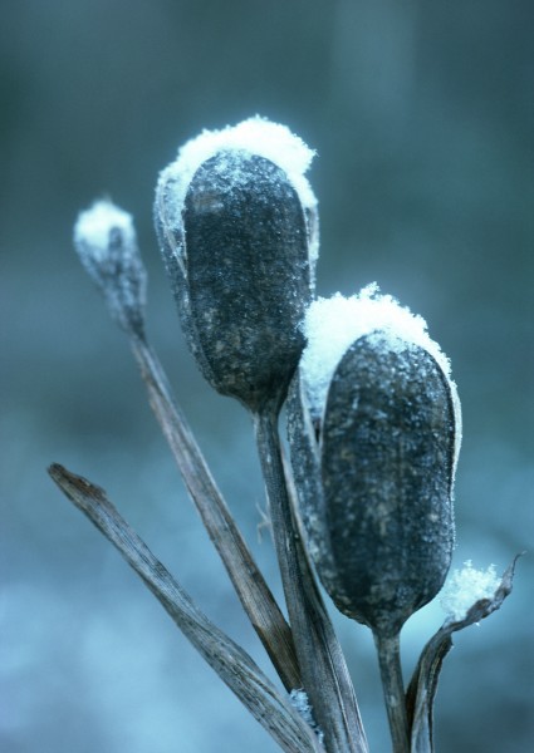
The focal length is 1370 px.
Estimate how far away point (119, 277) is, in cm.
21.7
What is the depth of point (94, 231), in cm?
21.7
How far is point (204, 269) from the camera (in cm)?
16.8
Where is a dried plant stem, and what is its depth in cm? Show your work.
Position in the image: (219, 520)
Edges: (131, 334), (297, 685)
Apparent size = sqrt((297 - 131)**2 + (685 - 334)**2) = 388 px
True size ~ 5.6 cm
Distance = focal length * true size / apparent size = 1370 * 5.6 / 388 = 19.8 cm
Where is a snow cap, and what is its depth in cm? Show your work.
Position in the image: (351, 326)
Edges: (304, 349), (424, 319)
Apparent size = sqrt((424 - 304)**2 + (349 - 319)**2) = 124 px
True size ~ 1.4 cm
Distance = focal length * true size / apparent size = 1370 * 1.4 / 124 = 15.5 cm
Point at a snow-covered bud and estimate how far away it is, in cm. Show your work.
Position in the image: (375, 457)
Edges: (365, 289), (387, 635)
Apparent size = sqrt((387 - 365)**2 + (635 - 289)**2) = 347 px
True size ~ 4.0 cm
Distance = focal length * true size / apparent size = 1370 * 4.0 / 347 = 15.8 cm
